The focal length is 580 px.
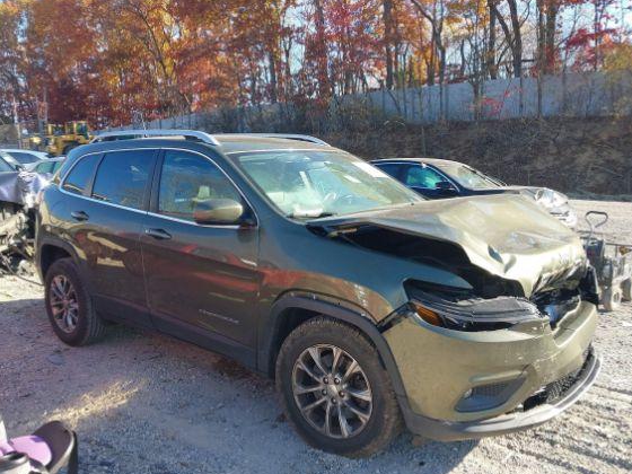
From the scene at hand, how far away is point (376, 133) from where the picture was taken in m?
25.9

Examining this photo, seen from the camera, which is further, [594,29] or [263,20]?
[263,20]

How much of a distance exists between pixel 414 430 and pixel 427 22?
2549cm

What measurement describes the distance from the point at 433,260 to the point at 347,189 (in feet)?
4.03

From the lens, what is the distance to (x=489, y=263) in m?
2.98

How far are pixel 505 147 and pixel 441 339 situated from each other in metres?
20.5

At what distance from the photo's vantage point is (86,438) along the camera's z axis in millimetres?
3612

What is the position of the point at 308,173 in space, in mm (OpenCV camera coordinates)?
(-52, -458, 4165)

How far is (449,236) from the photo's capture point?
298cm

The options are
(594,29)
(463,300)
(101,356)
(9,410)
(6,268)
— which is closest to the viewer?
(463,300)

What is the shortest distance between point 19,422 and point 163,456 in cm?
114

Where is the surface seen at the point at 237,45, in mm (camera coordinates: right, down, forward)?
(-3584, -8751, 26646)

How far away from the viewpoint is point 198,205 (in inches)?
145

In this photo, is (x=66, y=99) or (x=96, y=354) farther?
(x=66, y=99)

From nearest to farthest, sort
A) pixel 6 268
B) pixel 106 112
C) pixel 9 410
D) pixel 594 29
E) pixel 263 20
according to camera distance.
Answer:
pixel 9 410
pixel 6 268
pixel 594 29
pixel 263 20
pixel 106 112

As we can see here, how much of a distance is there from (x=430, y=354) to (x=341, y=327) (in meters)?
0.55

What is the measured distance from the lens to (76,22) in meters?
35.7

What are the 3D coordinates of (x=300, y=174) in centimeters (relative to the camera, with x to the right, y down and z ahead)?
(-11, -44, 412)

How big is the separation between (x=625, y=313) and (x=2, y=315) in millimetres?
6606

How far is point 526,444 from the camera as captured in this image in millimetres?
3444

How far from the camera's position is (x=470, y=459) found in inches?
130

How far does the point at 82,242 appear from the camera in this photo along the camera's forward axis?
4938 millimetres
